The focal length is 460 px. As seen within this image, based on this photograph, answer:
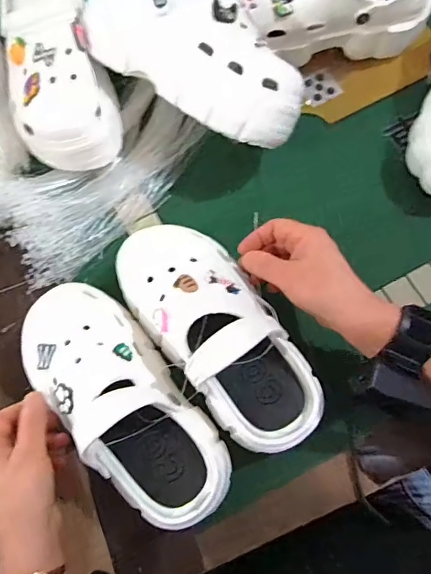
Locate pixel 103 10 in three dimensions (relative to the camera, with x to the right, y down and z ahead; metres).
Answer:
(-0.113, -0.277, 0.491)

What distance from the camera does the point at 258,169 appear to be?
560 mm

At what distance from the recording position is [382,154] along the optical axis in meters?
0.548

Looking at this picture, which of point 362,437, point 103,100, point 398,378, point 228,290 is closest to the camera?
point 398,378

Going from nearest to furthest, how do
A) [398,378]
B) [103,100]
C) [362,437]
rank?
[398,378] → [362,437] → [103,100]

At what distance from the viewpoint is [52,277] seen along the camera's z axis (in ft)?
1.640

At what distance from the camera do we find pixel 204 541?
425 mm

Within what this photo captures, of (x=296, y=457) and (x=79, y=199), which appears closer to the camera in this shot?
(x=296, y=457)

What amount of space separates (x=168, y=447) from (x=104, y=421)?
0.079 meters

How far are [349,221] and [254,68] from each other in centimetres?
19.0

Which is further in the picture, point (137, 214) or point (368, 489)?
point (137, 214)

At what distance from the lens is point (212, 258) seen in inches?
17.46

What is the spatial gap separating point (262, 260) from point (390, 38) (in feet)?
1.081

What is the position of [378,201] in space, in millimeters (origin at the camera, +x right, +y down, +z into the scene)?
(181, -93, 530)

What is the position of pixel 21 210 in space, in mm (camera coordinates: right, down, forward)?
(-214, -83, 514)

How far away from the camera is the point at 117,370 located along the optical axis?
0.375m

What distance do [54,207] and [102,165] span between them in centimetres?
7.7

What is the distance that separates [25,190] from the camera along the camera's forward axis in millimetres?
522

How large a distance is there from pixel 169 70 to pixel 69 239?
0.663 ft

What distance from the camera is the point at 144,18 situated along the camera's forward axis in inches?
18.91

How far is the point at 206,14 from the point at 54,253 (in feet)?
0.918

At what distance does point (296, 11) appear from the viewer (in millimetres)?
528

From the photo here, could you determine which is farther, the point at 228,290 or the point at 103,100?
the point at 103,100
